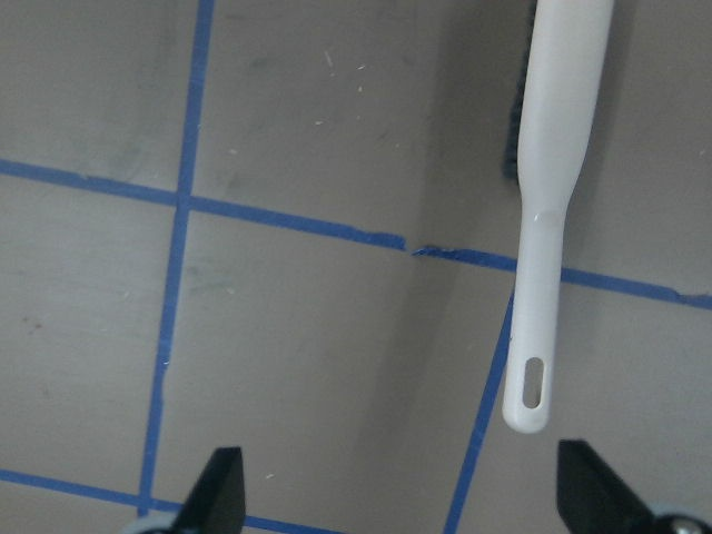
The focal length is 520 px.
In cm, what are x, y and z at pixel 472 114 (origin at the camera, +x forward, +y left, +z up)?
(32.9, -7.3, 9.9)

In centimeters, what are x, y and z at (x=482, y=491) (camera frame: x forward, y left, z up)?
(39.1, -9.5, -16.8)

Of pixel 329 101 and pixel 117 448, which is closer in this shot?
pixel 329 101

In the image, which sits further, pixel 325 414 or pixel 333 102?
pixel 325 414

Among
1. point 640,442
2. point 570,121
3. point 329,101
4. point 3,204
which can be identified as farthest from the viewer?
point 640,442

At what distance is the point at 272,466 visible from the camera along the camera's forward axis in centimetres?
39.1

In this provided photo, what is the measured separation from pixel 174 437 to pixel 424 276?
0.732ft

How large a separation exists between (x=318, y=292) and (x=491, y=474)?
0.19 m

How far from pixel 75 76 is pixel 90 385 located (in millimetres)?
217

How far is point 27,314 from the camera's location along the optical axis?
36.9 cm

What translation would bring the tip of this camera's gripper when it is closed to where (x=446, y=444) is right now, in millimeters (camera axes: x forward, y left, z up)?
(223, -54, -72)

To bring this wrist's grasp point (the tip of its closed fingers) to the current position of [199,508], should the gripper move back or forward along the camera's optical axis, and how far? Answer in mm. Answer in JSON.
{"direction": "back", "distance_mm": 47}

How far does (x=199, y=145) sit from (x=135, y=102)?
0.05 metres

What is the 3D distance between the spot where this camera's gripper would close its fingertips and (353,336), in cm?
20.6

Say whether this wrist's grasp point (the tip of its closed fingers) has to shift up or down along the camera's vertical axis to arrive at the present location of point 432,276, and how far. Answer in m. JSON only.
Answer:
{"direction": "up", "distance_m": 0.053}

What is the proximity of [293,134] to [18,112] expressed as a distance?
0.18 metres

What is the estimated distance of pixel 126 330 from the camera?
370mm

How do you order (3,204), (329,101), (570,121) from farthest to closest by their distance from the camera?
(3,204), (329,101), (570,121)

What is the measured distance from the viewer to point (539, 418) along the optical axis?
0.28 meters

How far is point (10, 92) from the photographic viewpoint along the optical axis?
33.5cm

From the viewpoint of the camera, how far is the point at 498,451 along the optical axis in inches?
15.08

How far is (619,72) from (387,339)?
22.8cm

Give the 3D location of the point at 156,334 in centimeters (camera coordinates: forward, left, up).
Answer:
(37.0, 14.4, -4.7)

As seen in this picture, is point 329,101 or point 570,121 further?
point 329,101

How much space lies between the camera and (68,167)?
345 mm

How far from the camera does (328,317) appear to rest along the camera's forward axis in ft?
1.19

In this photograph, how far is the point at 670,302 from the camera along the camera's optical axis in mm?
353
